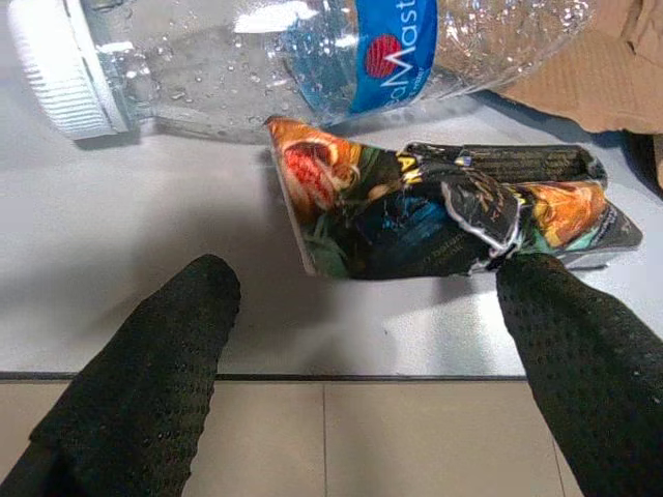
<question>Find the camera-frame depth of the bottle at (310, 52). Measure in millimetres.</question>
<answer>103 millimetres</answer>
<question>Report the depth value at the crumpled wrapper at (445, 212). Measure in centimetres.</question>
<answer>8.2 centimetres</answer>
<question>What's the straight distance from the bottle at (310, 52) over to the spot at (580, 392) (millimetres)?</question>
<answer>92 millimetres</answer>
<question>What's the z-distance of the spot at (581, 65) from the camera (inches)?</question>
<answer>7.5 inches</answer>
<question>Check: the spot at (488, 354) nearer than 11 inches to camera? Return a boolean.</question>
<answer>true</answer>
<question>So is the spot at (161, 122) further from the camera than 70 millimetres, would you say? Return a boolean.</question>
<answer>true</answer>
